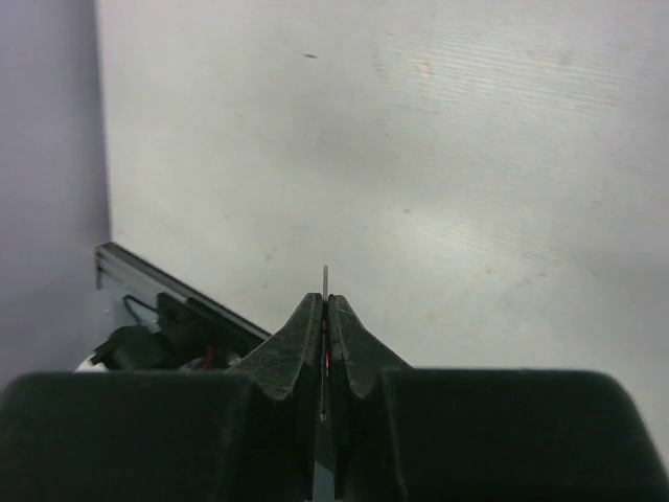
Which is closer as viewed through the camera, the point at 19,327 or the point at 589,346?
the point at 589,346

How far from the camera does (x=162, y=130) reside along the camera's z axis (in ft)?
1.892

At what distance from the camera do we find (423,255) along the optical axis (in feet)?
1.320

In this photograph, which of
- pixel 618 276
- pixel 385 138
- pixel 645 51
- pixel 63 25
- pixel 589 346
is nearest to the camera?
pixel 645 51

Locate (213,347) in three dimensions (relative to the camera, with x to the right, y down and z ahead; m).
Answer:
(-0.180, 0.149, 0.624)

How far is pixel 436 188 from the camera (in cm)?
37.9

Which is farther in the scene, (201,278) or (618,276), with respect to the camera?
(201,278)

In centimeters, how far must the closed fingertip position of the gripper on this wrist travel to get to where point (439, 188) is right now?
26.0

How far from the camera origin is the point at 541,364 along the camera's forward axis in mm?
365

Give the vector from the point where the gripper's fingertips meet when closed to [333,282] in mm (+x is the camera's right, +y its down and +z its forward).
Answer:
(5, 19, 324)

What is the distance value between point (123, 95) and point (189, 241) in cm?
23.9

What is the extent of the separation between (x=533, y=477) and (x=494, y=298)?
0.371m

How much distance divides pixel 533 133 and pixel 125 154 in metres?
0.581

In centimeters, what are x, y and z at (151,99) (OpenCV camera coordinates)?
(-25.5, -21.0, 57.4)

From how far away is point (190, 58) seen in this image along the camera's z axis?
511 mm

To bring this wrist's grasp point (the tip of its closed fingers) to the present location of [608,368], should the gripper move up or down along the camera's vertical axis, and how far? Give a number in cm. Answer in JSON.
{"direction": "down", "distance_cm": 7.9}

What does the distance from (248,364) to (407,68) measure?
0.348 meters

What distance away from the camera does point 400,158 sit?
15.38 inches

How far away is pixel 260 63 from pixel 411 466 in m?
0.485

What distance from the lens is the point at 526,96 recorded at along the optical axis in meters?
0.319

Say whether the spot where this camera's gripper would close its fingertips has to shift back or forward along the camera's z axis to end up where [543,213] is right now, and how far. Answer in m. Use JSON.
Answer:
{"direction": "forward", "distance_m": 0.185}

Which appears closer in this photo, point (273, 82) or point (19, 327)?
point (273, 82)

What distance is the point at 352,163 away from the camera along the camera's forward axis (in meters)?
0.421

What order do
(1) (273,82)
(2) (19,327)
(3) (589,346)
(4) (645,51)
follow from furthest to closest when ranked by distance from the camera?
(2) (19,327) > (1) (273,82) > (3) (589,346) > (4) (645,51)

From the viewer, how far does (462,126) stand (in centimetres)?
35.2

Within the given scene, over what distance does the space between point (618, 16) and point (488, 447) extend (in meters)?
0.354

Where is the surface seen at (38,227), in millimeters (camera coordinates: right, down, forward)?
(-475, -36, 657)
